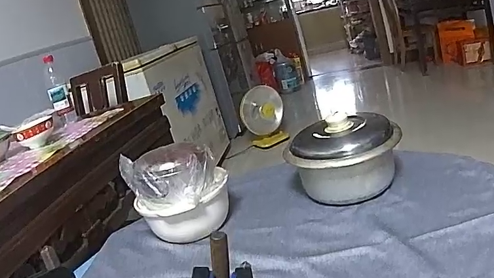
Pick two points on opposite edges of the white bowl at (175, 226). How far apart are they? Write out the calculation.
Physical span ≈ 15.3 cm
Edge pixels: (149, 226), (228, 196)
Span in pixels = √((228 - 149)² + (226 - 196)²) = 85 px
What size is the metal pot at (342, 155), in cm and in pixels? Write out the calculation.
Physical span ≈ 19.3 cm
Edge pixels: (284, 158), (393, 158)
Span in pixels = 393 - 284 = 109 px
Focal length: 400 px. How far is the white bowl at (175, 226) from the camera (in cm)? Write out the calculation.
Depth = focal length × physical span / span in pixels = 400 × 15.3 / 85 = 72.0 cm
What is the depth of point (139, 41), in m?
3.182
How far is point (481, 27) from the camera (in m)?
3.407
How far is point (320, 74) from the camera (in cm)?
471.3
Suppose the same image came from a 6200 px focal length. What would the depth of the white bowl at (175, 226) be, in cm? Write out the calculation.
Depth = focal length × physical span / span in pixels = 6200 × 15.3 / 85 = 1116.0 cm
